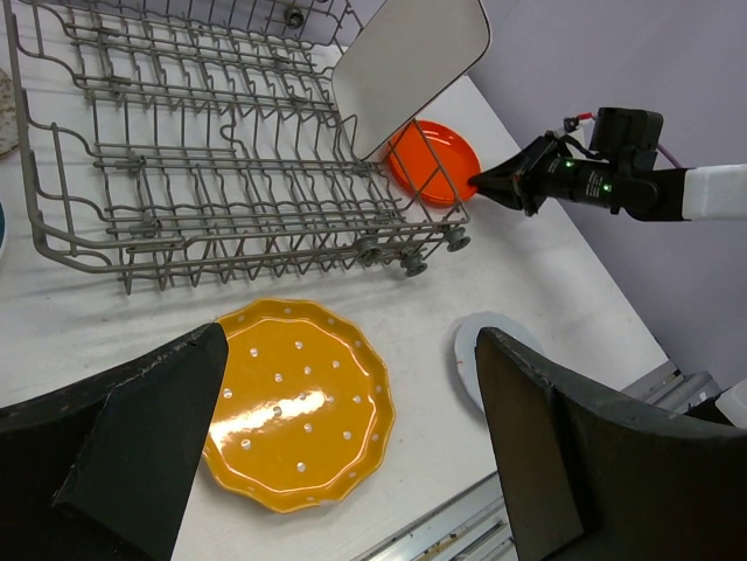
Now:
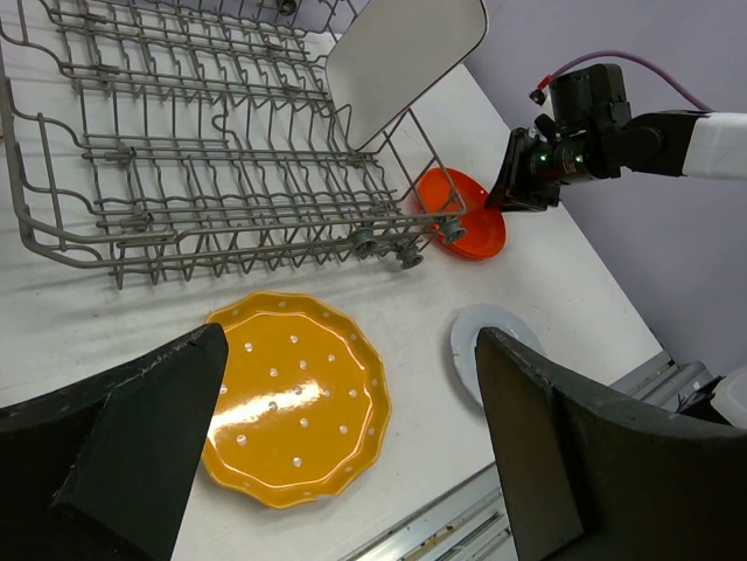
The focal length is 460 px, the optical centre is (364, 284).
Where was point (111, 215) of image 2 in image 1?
[121, 222]
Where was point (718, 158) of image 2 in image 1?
moved
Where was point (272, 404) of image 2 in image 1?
[277, 410]
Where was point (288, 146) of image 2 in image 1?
[295, 156]
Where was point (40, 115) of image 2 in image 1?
[54, 124]
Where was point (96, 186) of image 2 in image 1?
[106, 194]
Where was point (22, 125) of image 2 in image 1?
[37, 134]
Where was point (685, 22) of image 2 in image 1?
[687, 35]
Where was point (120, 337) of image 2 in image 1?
[128, 341]
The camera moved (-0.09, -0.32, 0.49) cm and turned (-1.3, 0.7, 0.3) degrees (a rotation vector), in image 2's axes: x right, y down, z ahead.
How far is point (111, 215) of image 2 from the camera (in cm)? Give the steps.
Match in image 1: (121, 222)
Lens distortion: small
Corrected for the turn = (121, 222) rotated by (1.3, -0.7, -0.3) degrees = (113, 212)
Shift in y = 212 − 215 = -3 px, too small to triangulate
Depth by eye ≈ 43.1 cm
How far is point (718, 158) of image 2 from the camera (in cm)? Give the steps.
Match in image 1: it moved, so can't triangulate
Depth by eye ≈ 42.2 cm
